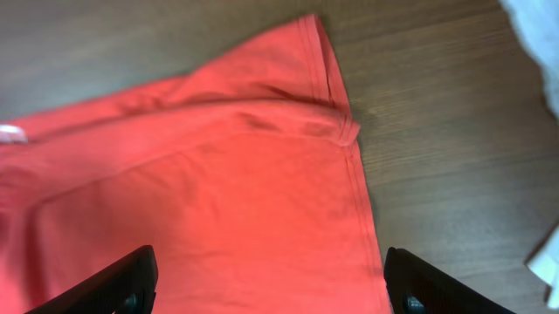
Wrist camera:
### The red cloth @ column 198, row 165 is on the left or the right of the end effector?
Left

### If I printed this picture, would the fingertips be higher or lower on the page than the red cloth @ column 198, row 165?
Lower

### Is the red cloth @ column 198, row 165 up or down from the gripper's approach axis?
Down

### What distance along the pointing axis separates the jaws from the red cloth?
Approx. 8.1 inches

